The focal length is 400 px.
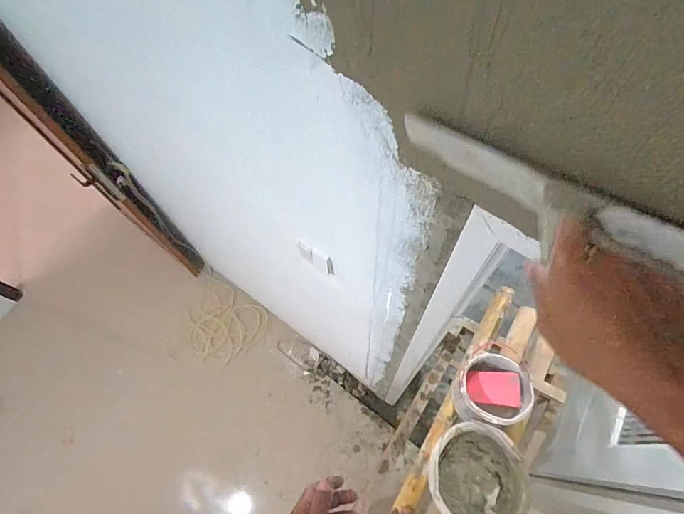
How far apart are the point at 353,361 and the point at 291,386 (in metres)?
0.360

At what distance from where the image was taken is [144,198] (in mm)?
1822

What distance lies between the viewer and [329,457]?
2035 millimetres

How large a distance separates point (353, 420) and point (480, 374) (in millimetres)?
1132

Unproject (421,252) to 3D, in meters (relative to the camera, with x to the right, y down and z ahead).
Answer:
(0.112, -0.006, 0.559)

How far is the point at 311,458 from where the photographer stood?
2.032 meters

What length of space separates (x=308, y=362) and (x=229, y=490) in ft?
2.407

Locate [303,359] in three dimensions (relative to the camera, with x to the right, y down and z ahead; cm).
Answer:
(-20.5, 55.3, 215.1)

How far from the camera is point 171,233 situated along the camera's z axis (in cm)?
205.8

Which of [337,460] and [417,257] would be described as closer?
[417,257]

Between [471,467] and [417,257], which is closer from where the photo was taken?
[417,257]

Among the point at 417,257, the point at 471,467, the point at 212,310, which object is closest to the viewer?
the point at 417,257

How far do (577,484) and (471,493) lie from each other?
1.707ft

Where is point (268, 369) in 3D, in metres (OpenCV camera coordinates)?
(-0.400, 0.608, 2.170)

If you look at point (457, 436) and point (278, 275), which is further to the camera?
point (278, 275)

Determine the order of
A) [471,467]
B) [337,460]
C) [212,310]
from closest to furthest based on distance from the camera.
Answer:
[471,467] → [337,460] → [212,310]

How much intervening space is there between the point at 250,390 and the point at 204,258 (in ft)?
2.497

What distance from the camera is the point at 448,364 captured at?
1.389 metres

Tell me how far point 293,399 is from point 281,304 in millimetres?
515

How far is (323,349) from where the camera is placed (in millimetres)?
2219

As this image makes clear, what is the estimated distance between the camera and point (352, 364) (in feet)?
7.113

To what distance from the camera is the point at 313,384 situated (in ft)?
6.912

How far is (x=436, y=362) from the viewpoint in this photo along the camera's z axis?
138.6 centimetres
